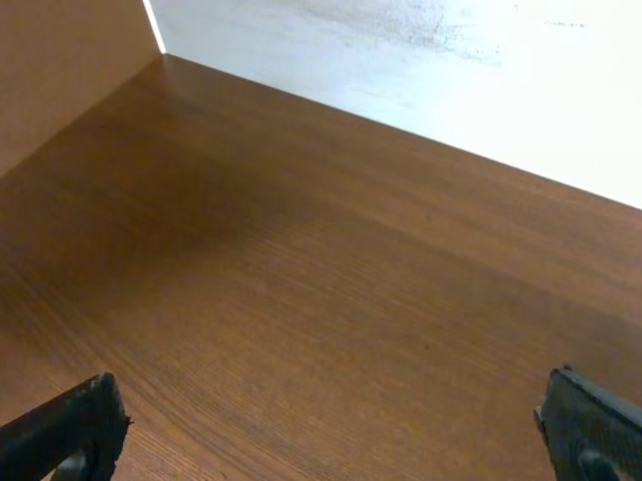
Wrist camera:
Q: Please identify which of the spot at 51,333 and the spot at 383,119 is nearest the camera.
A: spot at 51,333
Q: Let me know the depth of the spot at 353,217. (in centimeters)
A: 47.7
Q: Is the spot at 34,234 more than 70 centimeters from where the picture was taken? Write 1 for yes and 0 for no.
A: 0
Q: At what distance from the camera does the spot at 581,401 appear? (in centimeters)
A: 7.9
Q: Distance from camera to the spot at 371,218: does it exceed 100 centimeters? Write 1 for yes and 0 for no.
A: 0
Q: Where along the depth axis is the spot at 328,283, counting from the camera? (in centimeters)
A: 43.0
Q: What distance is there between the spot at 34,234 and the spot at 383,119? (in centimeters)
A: 43.0
